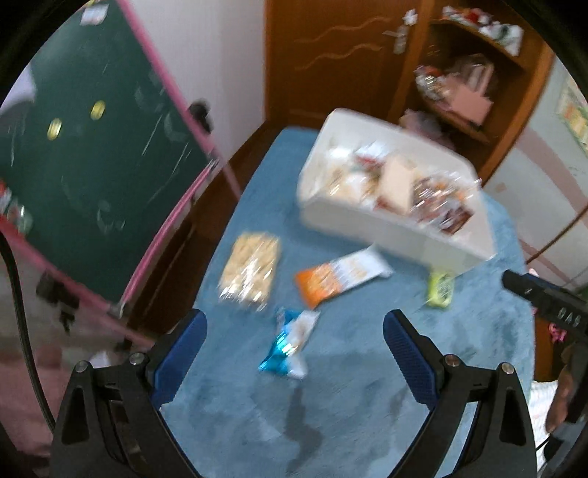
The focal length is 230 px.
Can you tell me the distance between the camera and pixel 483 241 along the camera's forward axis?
0.897ft

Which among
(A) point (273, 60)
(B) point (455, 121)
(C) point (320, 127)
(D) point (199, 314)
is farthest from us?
(C) point (320, 127)

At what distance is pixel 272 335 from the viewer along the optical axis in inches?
10.36

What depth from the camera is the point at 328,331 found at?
0.27 m

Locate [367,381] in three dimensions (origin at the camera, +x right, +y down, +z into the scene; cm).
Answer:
(9.4, 16.5, 23.7)

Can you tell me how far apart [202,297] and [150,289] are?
2.751 ft

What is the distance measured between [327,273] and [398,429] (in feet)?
0.79

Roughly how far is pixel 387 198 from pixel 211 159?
0.51 m

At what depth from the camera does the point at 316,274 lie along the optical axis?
286mm

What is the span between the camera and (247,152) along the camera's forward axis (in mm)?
1425

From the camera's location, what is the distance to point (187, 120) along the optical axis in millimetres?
483

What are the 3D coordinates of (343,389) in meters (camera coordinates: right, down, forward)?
(0.063, 0.170, 0.232)

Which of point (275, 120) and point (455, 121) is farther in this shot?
point (275, 120)

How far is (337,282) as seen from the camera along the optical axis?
0.28 m

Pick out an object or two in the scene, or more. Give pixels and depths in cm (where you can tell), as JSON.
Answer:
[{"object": "green packet", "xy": [439, 289], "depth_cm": 28.5}, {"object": "white bin", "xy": [397, 235], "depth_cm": 28.2}, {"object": "small blue-and-white packet", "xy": [290, 342], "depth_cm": 23.8}, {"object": "clear cracker pack", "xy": [250, 270]}, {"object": "orange-and-white packet", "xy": [340, 276], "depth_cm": 28.6}]

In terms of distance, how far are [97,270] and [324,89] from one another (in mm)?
1520

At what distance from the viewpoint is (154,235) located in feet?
1.55

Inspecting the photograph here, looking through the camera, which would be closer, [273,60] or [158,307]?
[158,307]
